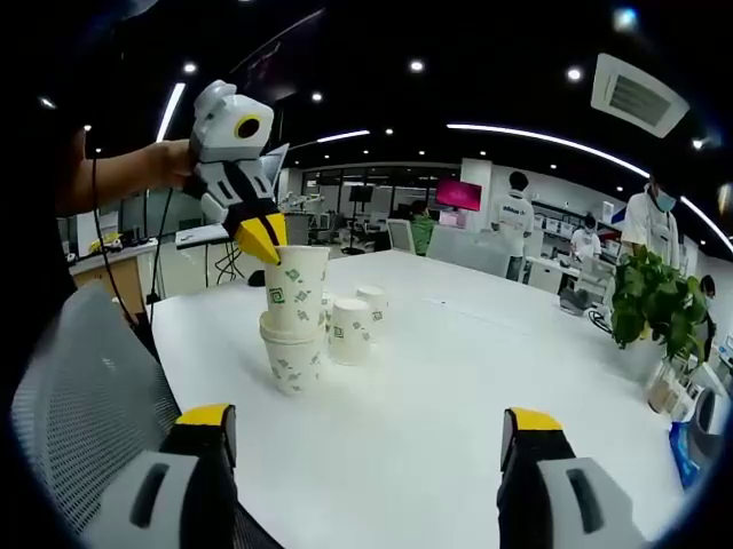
**Question:** Can you measure the white table at x=458, y=389 to the spot at x=255, y=445? In mm, please. Tell me briefly.
**Answer:** Close to 268 mm.

**Question:** Can you measure the spot at x=300, y=214 to the spot at x=511, y=231? In mm, please. Tell me briefly.
**Answer:** Close to 4063 mm.

**Question:** Can you measure the spot at x=420, y=486 to the spot at x=247, y=300? In mm, please. Tell me briefly.
**Answer:** Close to 516 mm.

